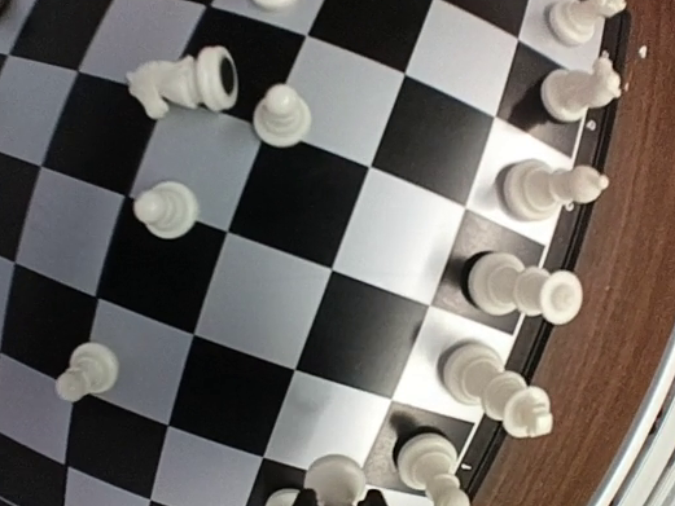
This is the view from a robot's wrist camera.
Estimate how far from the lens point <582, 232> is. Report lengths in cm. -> approx. 13.5 cm
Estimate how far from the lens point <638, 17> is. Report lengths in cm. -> approx. 15.1 cm
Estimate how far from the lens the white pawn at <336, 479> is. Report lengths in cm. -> approx. 9.6 cm
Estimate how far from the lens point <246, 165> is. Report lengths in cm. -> approx. 12.0 cm
